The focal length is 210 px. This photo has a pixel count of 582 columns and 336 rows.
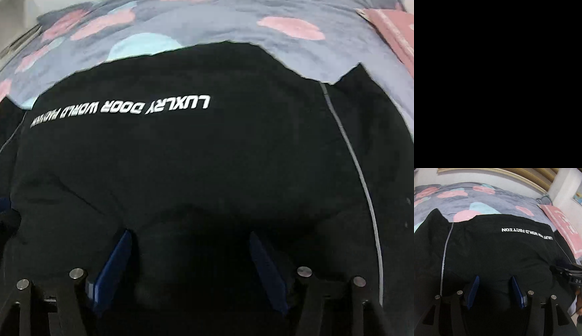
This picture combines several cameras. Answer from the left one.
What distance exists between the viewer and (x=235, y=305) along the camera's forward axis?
9.1 cm

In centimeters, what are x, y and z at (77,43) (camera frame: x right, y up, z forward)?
(-32.6, 33.5, 37.4)

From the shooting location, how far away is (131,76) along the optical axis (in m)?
0.163

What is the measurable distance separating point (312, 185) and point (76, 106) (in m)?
0.206

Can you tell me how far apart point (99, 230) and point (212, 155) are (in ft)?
0.294

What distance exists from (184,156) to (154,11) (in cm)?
53.5

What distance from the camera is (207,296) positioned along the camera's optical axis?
0.306ft

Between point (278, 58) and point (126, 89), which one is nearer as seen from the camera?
point (126, 89)

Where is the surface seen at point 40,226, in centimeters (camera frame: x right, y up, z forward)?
(-13.1, -4.5, 11.6)

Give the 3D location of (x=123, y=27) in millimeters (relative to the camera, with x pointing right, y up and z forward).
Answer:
(-198, 357, 387)

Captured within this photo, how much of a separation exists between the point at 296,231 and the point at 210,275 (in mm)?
59

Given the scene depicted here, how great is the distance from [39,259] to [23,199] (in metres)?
0.063

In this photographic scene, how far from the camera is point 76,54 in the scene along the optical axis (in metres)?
0.345

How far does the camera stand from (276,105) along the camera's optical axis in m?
0.151

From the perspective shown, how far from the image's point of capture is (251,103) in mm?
149

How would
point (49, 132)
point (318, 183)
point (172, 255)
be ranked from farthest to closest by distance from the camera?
point (49, 132)
point (318, 183)
point (172, 255)

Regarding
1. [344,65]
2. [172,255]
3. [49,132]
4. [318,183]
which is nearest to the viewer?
[172,255]

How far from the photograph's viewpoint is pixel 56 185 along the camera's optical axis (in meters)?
0.131

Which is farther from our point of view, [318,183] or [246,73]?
[246,73]

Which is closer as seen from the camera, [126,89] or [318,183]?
[318,183]

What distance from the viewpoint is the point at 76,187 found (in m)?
0.130

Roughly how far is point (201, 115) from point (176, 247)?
0.091 m

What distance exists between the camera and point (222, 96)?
0.150 m
